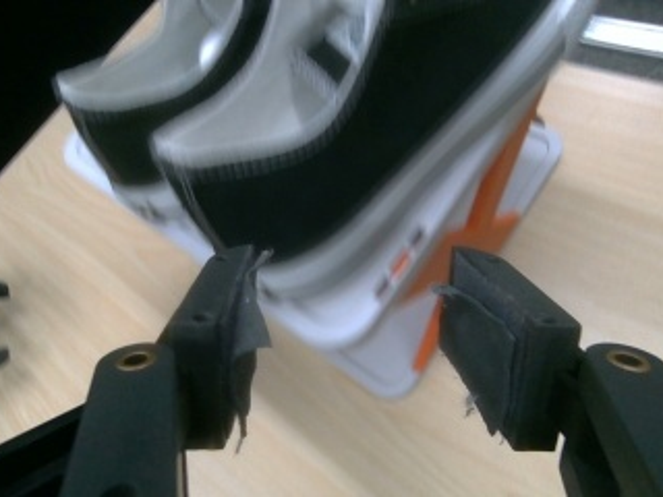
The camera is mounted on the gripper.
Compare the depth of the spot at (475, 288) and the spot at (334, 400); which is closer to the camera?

I'd say the spot at (475, 288).

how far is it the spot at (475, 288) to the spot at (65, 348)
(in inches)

About 17.3 inches apart.

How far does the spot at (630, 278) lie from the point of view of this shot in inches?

Close to 12.6 inches.

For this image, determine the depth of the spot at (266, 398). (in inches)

Approximately 13.8 inches.

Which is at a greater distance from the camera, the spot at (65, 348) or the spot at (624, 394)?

The more distant is the spot at (65, 348).

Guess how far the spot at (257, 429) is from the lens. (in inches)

It's roughly 13.5 inches from the lens.

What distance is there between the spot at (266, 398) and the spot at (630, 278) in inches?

Somewhere around 10.9 inches.

